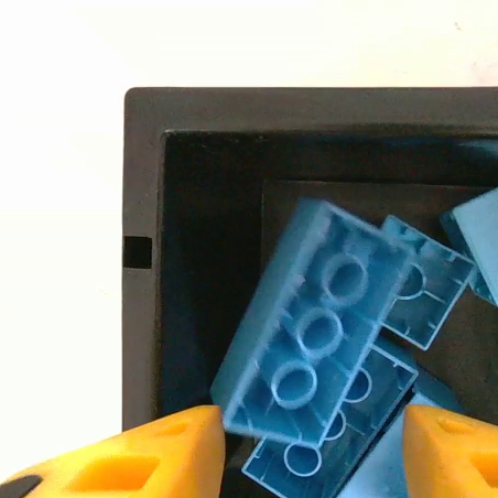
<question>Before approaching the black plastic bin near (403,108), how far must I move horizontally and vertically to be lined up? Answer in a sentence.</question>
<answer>Aligning the claw with the black plastic bin near (403,108) in the gripper's own frame takes 1.7 centimetres right and 6.3 centimetres up.</answer>
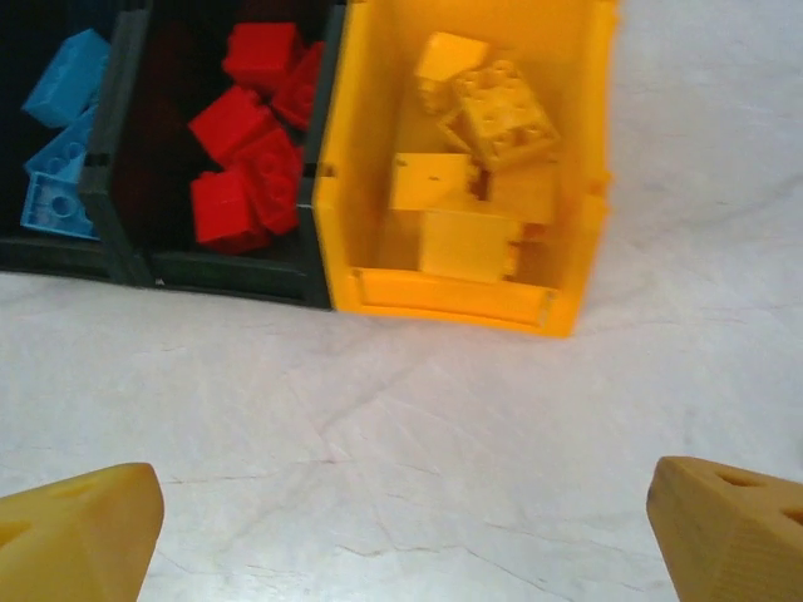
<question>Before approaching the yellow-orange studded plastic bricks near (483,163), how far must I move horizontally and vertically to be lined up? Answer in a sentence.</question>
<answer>Aligning the claw with the yellow-orange studded plastic bricks near (483,163) in the gripper's own frame takes 4.3 centimetres right and 2.5 centimetres up.</answer>
